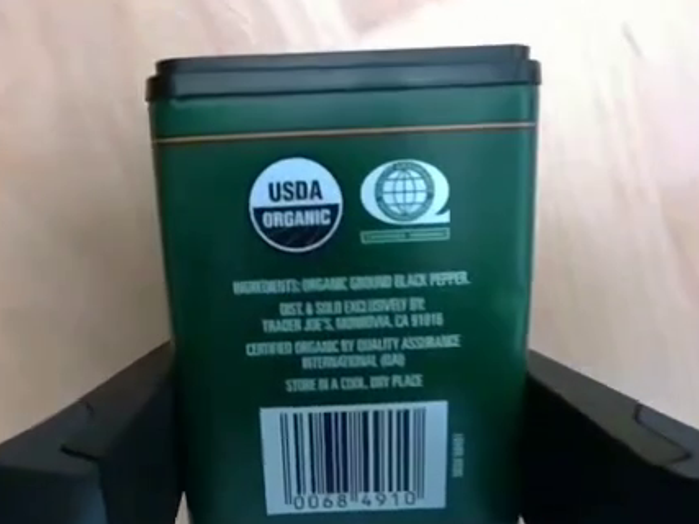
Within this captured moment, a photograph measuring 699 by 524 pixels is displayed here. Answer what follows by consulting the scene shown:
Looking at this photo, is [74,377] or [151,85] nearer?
[151,85]

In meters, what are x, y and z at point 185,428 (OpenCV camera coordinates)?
(-0.026, 0.026, 0.080)

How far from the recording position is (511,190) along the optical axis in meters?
0.076

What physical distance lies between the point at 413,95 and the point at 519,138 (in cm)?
1.6

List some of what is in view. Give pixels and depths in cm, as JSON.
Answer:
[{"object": "black lid", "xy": [346, 74], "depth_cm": 7.2}]

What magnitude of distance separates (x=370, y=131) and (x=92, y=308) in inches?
2.87

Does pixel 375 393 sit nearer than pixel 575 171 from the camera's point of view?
Yes

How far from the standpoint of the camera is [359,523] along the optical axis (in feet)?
0.272

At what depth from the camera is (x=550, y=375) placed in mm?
88

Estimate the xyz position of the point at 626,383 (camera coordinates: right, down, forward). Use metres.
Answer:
(0.059, 0.026, 0.120)

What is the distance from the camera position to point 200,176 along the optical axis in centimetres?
7.2

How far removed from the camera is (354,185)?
74 mm

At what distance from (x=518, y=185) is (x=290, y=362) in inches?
1.61

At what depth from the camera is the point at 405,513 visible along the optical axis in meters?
0.083

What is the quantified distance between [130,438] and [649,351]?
10.7 cm

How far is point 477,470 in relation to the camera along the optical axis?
0.274 ft

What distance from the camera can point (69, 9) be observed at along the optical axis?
0.097m
